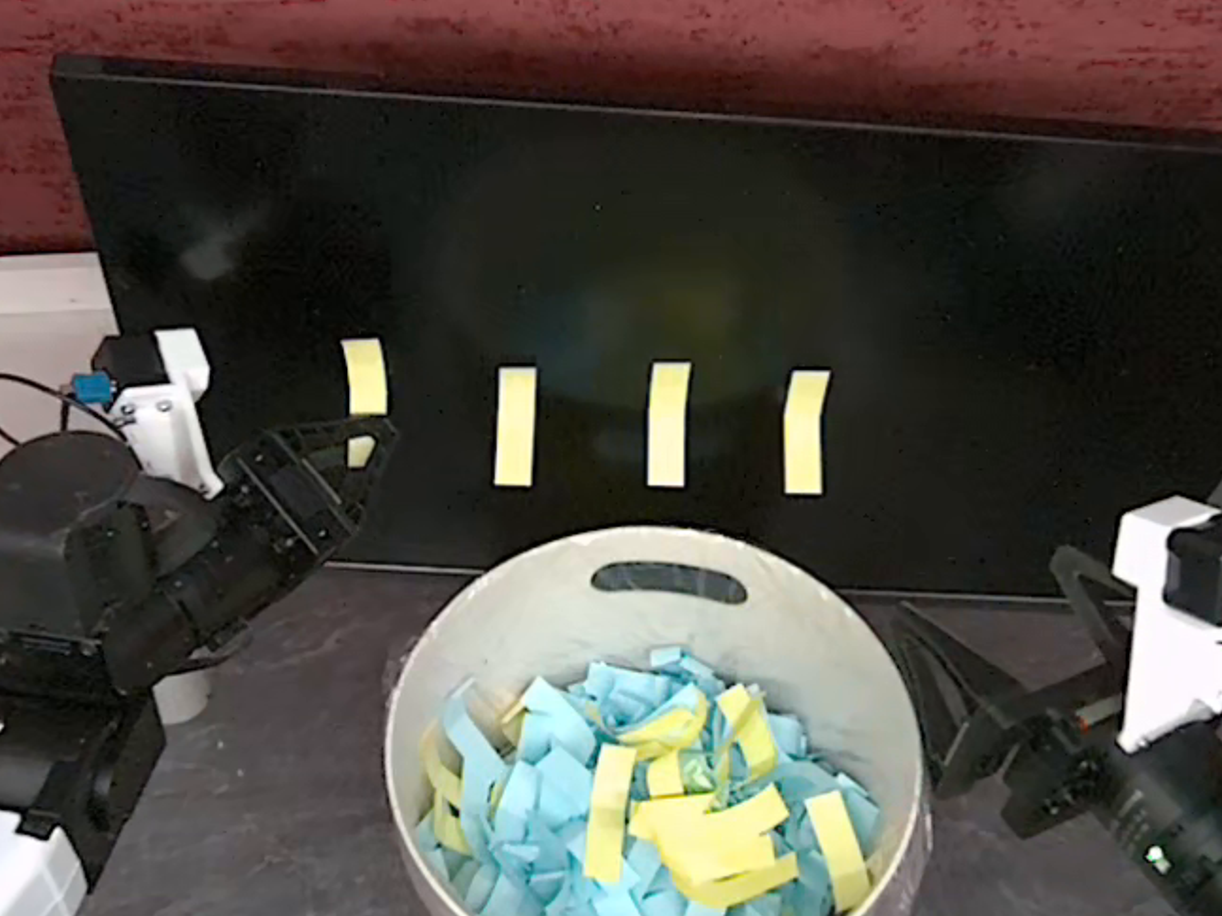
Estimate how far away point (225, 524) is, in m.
0.637
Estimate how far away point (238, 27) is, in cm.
99.4
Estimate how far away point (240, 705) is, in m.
1.022
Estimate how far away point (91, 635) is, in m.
0.550
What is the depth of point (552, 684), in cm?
80.9
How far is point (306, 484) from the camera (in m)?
0.650
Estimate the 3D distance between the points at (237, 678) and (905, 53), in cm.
68.4
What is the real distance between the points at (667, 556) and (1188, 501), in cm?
30.6
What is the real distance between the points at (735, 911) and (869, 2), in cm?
64.7
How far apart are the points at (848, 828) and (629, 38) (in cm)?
59.5
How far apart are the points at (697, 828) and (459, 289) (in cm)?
40.4
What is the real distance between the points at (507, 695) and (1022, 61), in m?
0.615
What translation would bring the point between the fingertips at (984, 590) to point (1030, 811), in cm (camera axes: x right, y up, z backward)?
-0.2, -8.3, 7.0
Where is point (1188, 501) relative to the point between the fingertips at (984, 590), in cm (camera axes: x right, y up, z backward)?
4.9, 3.9, 9.5
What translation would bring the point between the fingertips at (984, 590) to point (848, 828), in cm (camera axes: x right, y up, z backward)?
-3.9, -13.2, -11.2
